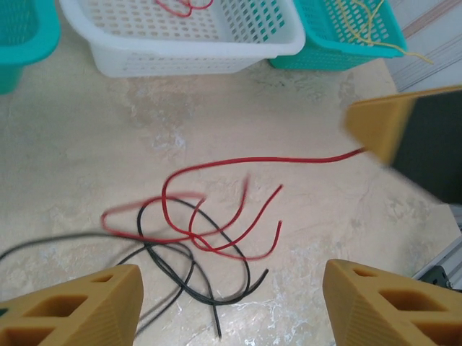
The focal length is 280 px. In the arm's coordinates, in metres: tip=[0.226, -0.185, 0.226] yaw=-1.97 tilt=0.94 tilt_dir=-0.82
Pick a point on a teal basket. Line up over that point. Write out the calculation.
Teal basket: pixel (330, 48)
Going straight down, the gripper lands at: (120, 277)
Gap right in the image ≈ 0.202 m
Gap up in the image ≈ 0.282 m
Image right, in the arm's axes = (cos(yaw), sin(yaw)) = (cos(-1.97), sin(-1.97)) = (-0.389, -0.921)
Image up, in the arm's axes = (-sin(yaw), cos(yaw)) = (0.921, -0.389)
Move = gap right × image right + gap up × image up = 0.202 × (-0.389, -0.921) + 0.282 × (0.921, -0.389) = (0.181, -0.296) m
Goal = tip + move = (0.226, -0.185) + (0.181, -0.296) = (0.407, -0.481) m
Length of the move = √(0.181² + (-0.296)²) = 0.347 m
Lined up before the move (within 0.02 m)? 0.347 ≥ 0.02, so no
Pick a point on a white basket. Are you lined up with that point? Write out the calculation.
White basket: pixel (137, 40)
Going straight down, the gripper lands at: (120, 277)
Gap right in the image ≈ -0.031 m (as if seen from straight overhead; perspective puts the point's pixel right of the landing spot)
Gap up in the image ≈ 0.181 m
Image right, in the arm's axes = (cos(yaw), sin(yaw)) = (cos(-1.97), sin(-1.97)) = (-0.389, -0.921)
Image up, in the arm's axes = (-sin(yaw), cos(yaw)) = (0.921, -0.389)
Move = gap right × image right + gap up × image up = -0.031 × (-0.389, -0.921) + 0.181 × (0.921, -0.389) = (0.179, -0.042) m
Goal = tip + move = (0.226, -0.185) + (0.179, -0.042) = (0.405, -0.227) m
Length of the move = √(0.179² + (-0.042)²) = 0.184 m
Lined up (within 0.02 m)? 0.184 ≥ 0.02, so no
